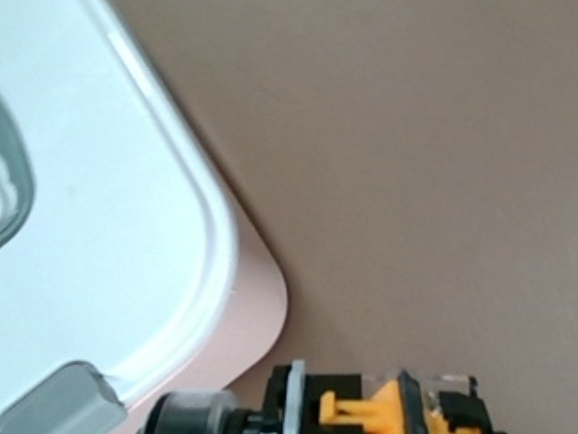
**Is it the case that the point at [96, 290] is closer to the camera than the point at [466, 297]? Answer yes or no.**
yes

**Is it the case that the point at [118, 72] is closer to the camera than the point at [338, 143]? Answer yes or no.**
yes

**Is it the case that the point at [342, 205] is closer to the camera than the point at [123, 317]? Answer yes or no.**
no

**If you stretched a string from the point at [466, 297] straight to the point at [342, 205], how long would it be? Measure in millimeters. No need to be exact.**
approx 105 mm

**In this picture, how far from the camera is the point at [447, 241]? Measure in millimeters. No need to be exact.**
Somewhere near 428 mm.

